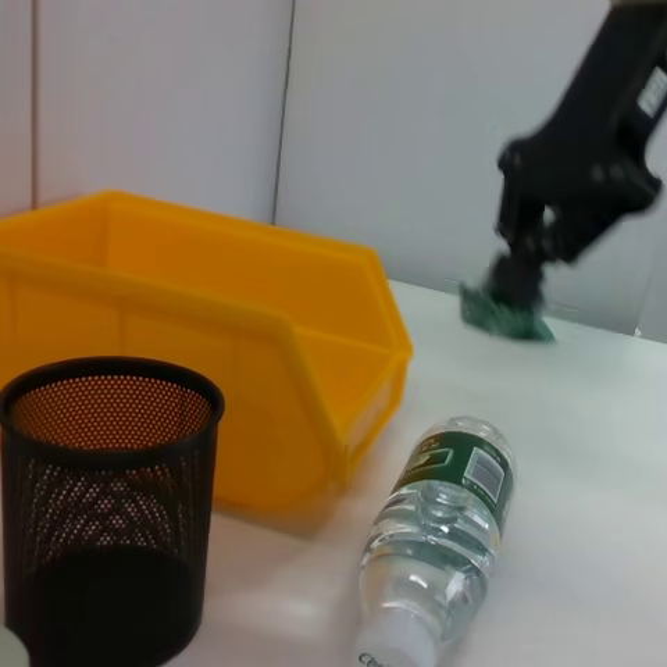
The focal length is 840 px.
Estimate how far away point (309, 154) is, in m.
0.87
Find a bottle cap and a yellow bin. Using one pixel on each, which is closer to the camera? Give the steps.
Bottle cap: at (393, 638), depth ≈ 31.9 cm
Yellow bin: at (168, 270), depth ≈ 54.4 cm
Comparison: 31.9 < 54.4
Answer: bottle cap
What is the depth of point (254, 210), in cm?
85.4
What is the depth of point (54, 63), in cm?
48.7
